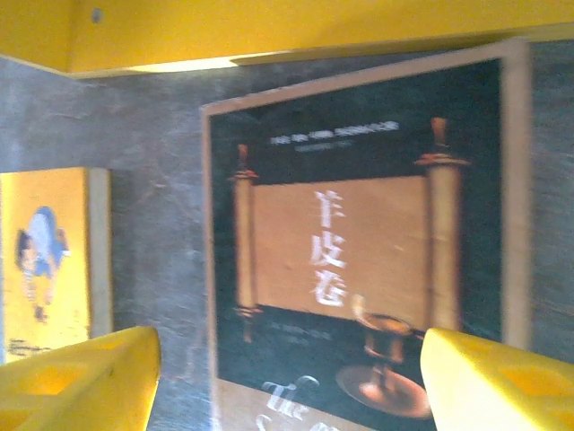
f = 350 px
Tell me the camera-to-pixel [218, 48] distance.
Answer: Maybe 18.2 centimetres.
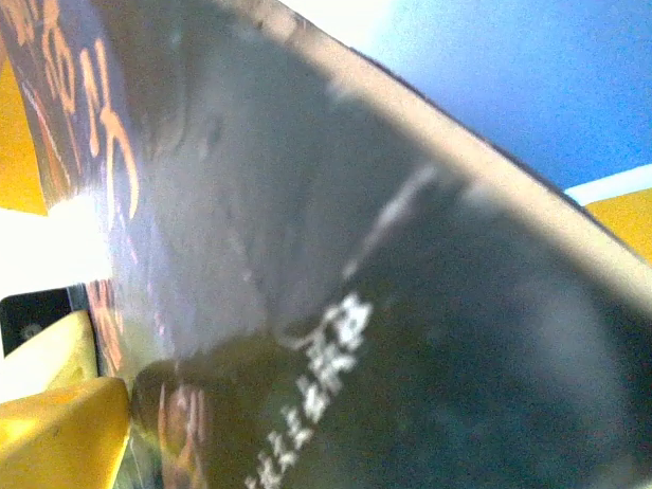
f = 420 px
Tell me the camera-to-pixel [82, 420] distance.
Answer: Maybe 7.6 centimetres.
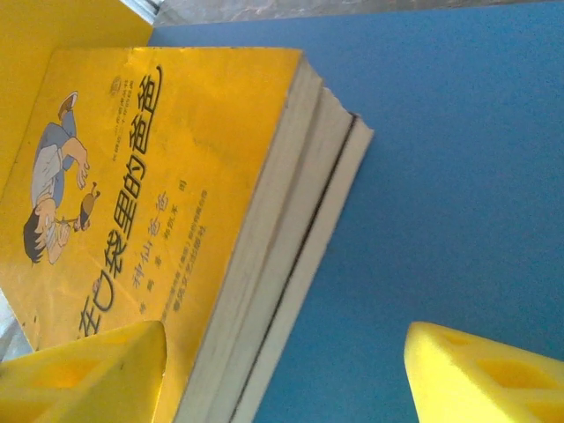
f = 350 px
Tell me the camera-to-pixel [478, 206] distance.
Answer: Maybe 10.5 centimetres.
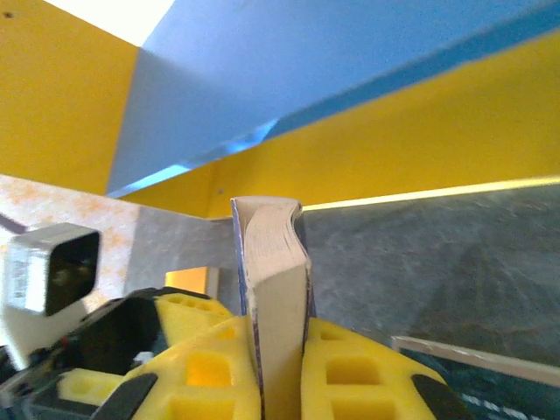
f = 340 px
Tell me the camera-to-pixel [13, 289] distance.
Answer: Maybe 17.7 centimetres.
